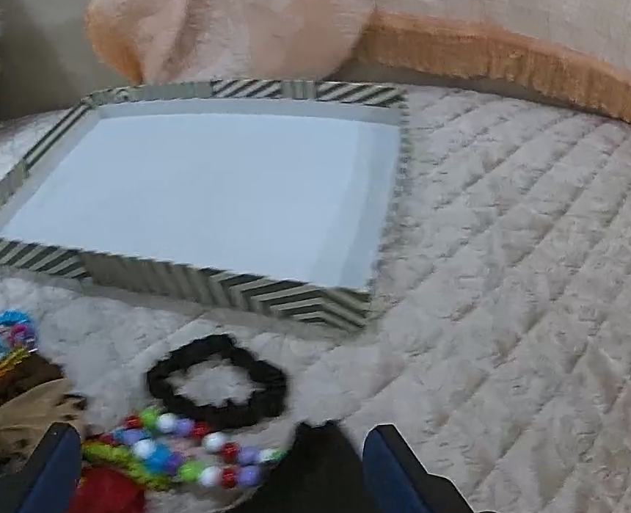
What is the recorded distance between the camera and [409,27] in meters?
0.394

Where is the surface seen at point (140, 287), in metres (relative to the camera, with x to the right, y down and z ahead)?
(-0.109, 0.018, 0.268)

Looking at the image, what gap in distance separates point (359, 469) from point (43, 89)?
2.113 ft

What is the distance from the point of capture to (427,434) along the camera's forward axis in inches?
7.95

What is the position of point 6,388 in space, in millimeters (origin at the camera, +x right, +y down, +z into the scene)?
(-165, 70, 196)

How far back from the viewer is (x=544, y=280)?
0.265 metres

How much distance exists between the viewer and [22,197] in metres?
0.356

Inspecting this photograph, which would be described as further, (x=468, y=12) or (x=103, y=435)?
(x=468, y=12)

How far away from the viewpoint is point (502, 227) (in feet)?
0.980

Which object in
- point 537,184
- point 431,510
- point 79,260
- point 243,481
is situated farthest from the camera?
point 537,184

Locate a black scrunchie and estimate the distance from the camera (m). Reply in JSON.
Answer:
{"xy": [216, 382], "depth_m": 0.227}

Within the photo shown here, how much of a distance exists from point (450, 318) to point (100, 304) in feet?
0.715

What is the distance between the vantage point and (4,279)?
295mm

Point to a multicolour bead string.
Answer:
[188,452]

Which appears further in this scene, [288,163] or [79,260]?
[288,163]

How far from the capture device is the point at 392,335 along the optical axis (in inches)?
9.58

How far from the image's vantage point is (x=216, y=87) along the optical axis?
404 mm

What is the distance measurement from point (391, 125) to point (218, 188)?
0.163 metres

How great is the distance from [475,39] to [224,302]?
0.352 meters
